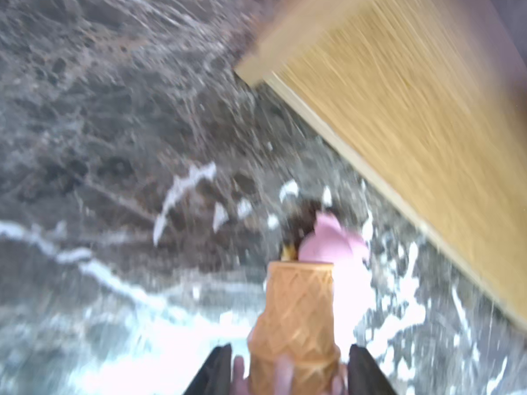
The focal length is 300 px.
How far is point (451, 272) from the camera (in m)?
0.233
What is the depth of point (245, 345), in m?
0.156
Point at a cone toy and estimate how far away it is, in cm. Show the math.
Position in the image: (294, 328)
Opposite edges: (250, 334), (334, 334)
Apparent span = 334 - 250 = 84 px
Actual span ≈ 2.5 cm
Depth = focal length · actual span / apparent span = 300 · 2.5 / 84 = 8.9 cm
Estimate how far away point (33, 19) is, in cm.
11.1
